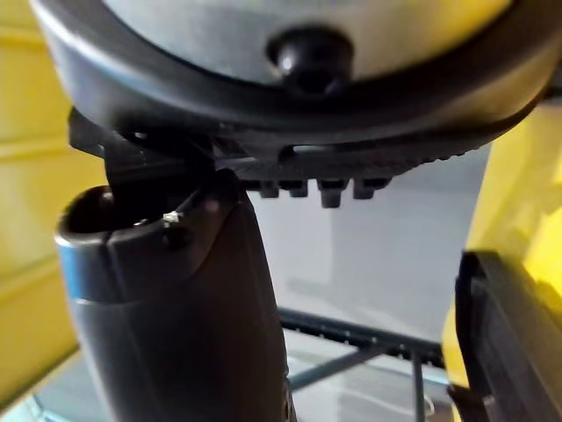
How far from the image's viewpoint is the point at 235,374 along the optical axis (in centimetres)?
6.6

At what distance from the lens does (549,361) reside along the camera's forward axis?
0.137m

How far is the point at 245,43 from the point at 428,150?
0.050m

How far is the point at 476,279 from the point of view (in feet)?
0.752

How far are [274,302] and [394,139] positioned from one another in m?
0.057

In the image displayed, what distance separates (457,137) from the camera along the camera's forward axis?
64 millimetres

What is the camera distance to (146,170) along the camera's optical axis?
0.062 m

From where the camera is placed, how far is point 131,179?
6.2 centimetres

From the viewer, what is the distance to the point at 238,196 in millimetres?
68

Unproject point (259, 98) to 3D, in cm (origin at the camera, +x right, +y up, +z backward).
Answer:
(-0.6, 2.5, -5.7)

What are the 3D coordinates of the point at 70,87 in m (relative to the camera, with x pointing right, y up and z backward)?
(-0.049, 0.029, -0.059)

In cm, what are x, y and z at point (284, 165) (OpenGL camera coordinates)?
(-0.1, 1.4, -7.5)

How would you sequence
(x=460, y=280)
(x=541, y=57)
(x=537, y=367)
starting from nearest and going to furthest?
(x=541, y=57)
(x=537, y=367)
(x=460, y=280)

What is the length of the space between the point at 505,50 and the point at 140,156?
0.081 meters

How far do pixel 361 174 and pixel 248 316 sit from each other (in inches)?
2.01

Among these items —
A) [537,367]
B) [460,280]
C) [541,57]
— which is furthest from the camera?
[460,280]

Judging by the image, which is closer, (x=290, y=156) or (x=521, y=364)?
(x=290, y=156)

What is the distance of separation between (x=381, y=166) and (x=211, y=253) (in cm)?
5.1

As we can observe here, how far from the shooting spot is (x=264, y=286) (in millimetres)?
75

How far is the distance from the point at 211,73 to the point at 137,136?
0.078ft

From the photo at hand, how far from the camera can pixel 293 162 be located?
0.238 ft

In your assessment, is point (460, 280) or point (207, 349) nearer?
point (207, 349)
